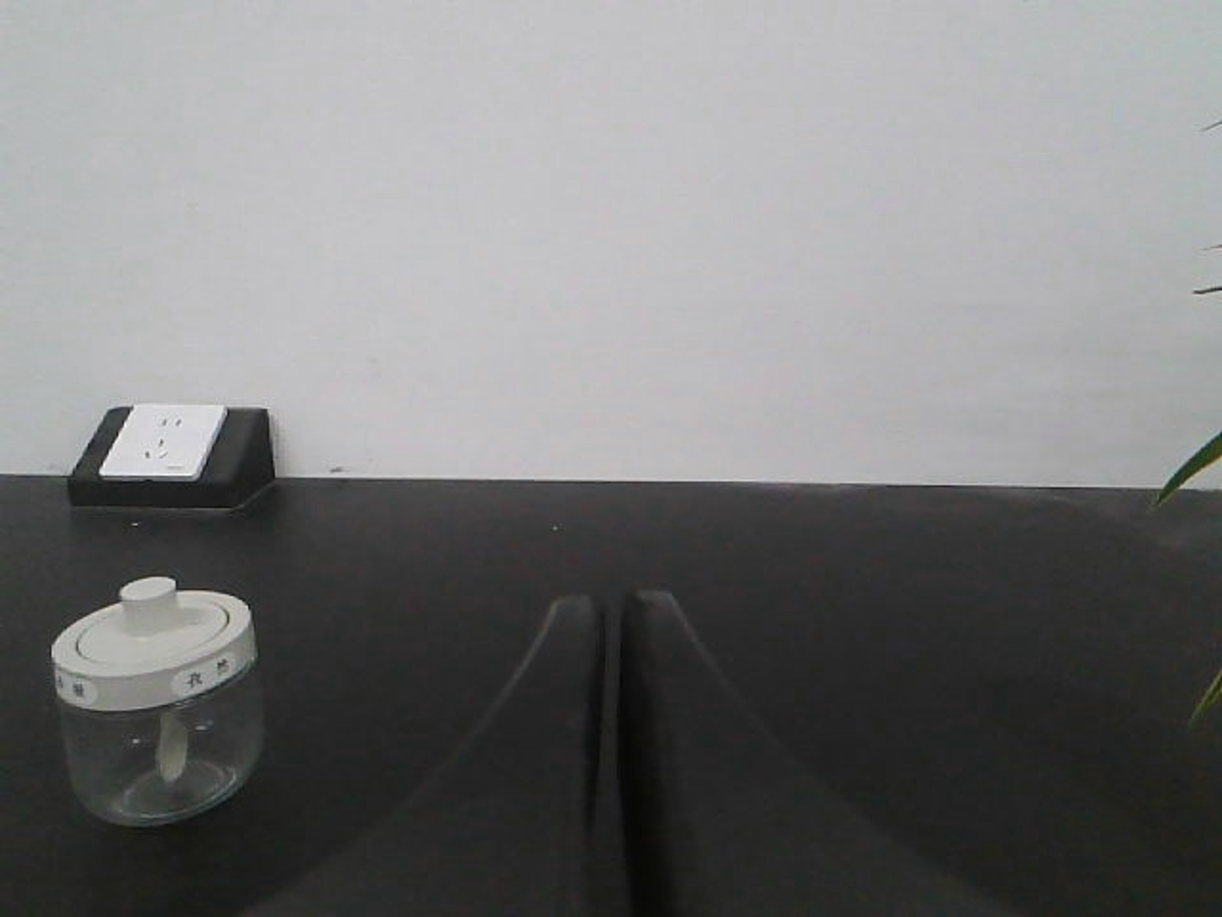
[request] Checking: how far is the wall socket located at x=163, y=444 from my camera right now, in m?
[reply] About 0.837 meters from the camera.
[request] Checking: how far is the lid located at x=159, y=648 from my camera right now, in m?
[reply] About 0.400 meters from the camera.
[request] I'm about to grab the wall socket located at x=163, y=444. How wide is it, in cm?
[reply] Probably around 8.8 centimeters.
